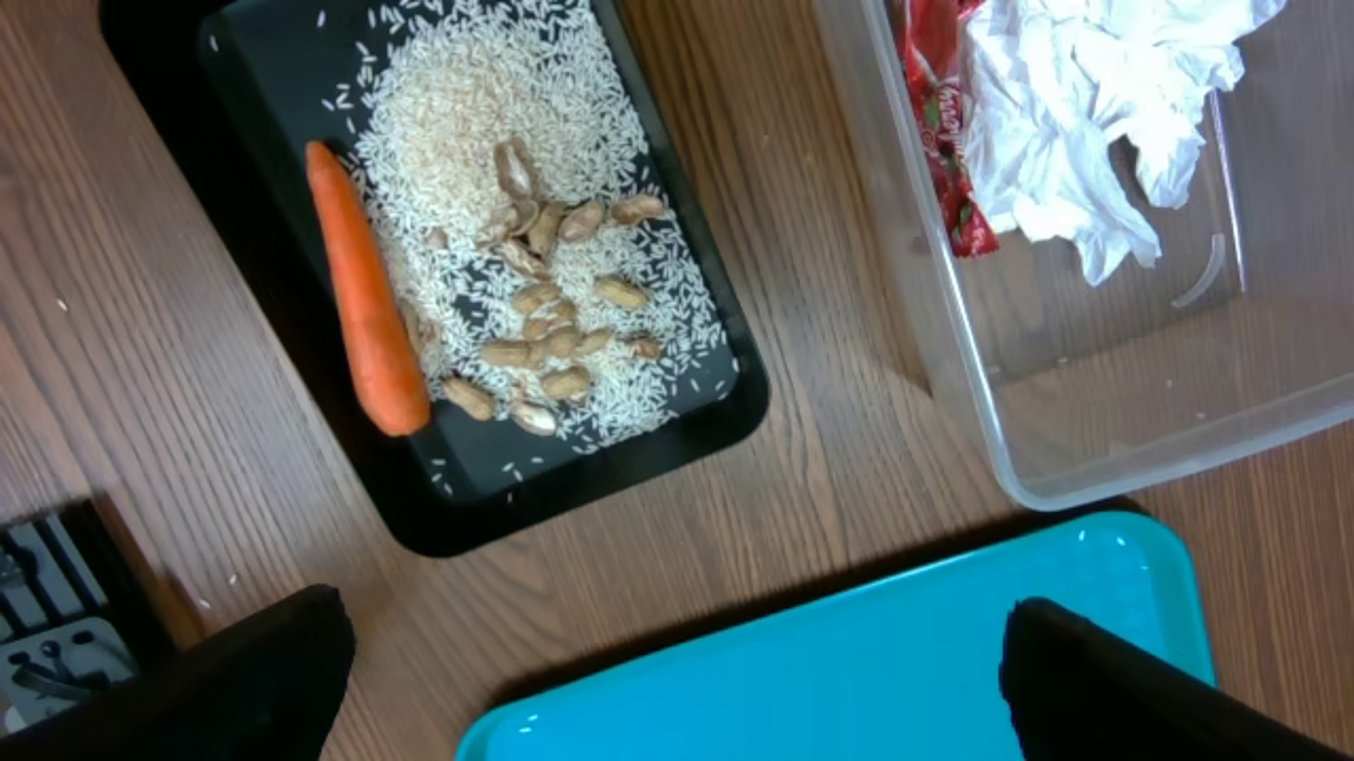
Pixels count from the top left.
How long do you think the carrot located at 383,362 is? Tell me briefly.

Estimated 5.3 inches.

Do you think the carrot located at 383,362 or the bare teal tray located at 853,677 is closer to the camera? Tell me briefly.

The carrot is the nearer one.

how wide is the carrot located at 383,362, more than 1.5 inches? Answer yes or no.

no

